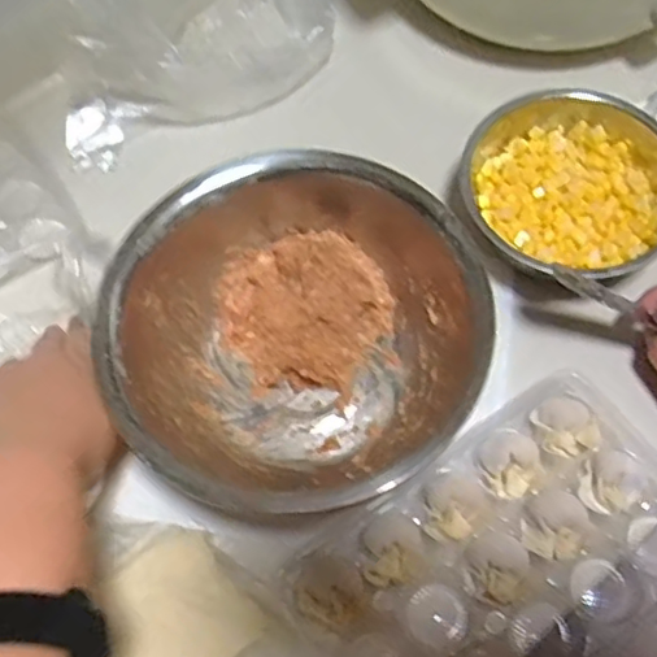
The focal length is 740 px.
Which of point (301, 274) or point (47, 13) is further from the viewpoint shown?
point (47, 13)

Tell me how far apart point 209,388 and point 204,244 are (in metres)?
0.093

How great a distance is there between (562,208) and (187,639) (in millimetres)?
359

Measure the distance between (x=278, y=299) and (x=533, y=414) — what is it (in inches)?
6.80

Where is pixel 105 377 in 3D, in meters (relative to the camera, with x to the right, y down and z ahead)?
(-0.118, 0.027, 0.398)

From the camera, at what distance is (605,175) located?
0.503 m

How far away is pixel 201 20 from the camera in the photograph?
615 millimetres

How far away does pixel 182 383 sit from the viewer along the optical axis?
46.6cm

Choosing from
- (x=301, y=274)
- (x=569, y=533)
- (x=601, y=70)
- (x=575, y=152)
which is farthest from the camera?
(x=601, y=70)

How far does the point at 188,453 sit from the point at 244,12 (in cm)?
38.0

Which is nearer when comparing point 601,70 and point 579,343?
point 579,343

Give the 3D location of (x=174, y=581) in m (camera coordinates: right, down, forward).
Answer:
(-0.085, 0.141, 0.410)

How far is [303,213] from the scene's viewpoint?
506 millimetres

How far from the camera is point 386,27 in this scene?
609 millimetres

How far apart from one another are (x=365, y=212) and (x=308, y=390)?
119 millimetres

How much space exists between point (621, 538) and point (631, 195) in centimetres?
22.6

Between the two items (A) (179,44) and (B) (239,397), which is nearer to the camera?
(B) (239,397)

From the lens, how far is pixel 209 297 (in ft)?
1.602

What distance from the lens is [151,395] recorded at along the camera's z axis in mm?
427

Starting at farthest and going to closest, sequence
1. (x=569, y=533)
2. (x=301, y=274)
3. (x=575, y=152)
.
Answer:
(x=575, y=152) → (x=301, y=274) → (x=569, y=533)

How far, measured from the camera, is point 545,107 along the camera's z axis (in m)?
0.515

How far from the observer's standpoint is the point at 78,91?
1.801 ft

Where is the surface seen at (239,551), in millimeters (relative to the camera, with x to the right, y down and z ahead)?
(-52, 131, 430)
